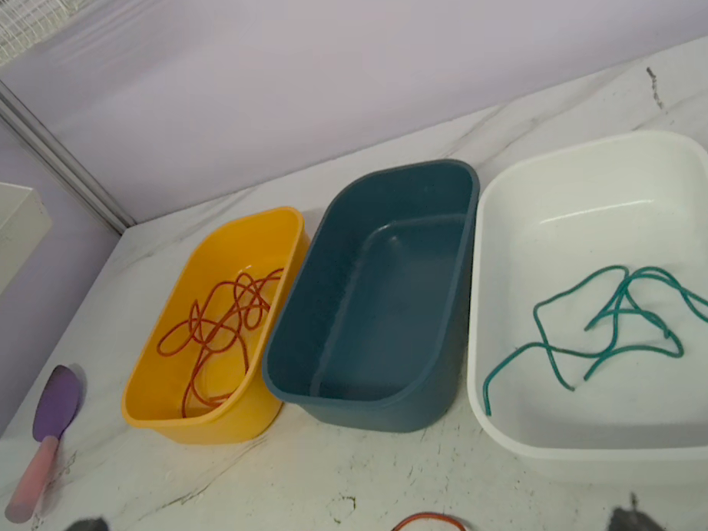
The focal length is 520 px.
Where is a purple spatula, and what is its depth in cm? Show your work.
Location: (57, 408)
Opposite edges: (9, 519), (72, 371)
Size in the image = sqrt((72 - 9)^2 + (519 - 371)^2) = 161 px
True size ≈ 18.5 cm
Distance from the camera = focal length * true size / size in the image = 520 * 18.5 / 161 = 59.8 cm
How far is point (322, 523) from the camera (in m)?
0.391
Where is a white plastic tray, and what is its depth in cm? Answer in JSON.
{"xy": [615, 200], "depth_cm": 43.4}
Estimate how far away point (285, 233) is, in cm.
60.1
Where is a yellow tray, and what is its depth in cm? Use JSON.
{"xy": [262, 242], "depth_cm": 62.2}
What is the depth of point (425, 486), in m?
0.371
